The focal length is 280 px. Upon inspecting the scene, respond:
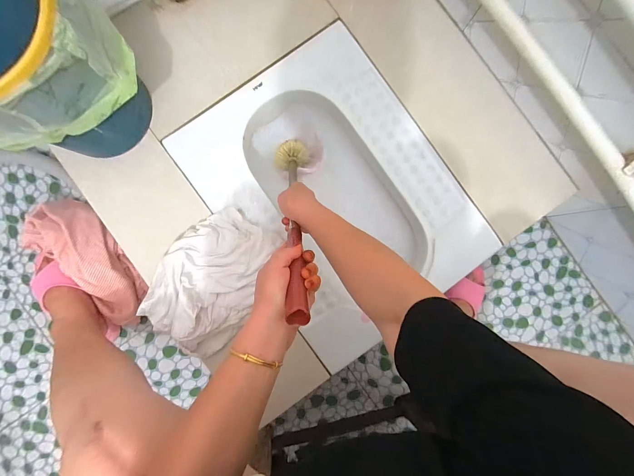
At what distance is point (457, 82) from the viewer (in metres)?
0.583

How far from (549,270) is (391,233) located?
0.435 meters

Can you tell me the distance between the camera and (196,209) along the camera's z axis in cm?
55.6

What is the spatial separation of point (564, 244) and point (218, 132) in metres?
0.864

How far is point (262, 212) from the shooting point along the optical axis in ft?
1.823

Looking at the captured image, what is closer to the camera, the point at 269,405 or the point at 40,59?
the point at 40,59

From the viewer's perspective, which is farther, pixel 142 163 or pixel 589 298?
pixel 589 298

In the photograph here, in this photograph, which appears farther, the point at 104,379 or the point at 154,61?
the point at 154,61

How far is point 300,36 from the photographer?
1.846ft

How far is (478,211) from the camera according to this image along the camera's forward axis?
551 millimetres

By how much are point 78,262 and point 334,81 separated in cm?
63.6

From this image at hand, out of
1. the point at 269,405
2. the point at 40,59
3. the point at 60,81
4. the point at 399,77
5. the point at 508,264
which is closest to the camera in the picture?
the point at 40,59

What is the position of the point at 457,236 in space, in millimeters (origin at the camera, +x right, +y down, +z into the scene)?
(285, -2, 566)

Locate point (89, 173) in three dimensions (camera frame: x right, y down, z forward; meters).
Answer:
(-0.424, -0.121, 0.518)

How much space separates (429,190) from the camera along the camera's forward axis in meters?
0.567

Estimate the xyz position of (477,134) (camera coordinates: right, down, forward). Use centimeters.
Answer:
(34.1, -22.1, 59.2)

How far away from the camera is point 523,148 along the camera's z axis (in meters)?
0.569

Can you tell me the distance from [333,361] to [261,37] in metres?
0.669

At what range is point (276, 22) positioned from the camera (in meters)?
0.565

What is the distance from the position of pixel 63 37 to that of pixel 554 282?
1032 mm

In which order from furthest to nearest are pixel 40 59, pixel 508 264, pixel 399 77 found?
pixel 508 264 → pixel 399 77 → pixel 40 59

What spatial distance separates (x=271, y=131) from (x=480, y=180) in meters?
0.492

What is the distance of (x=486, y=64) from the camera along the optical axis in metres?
0.569
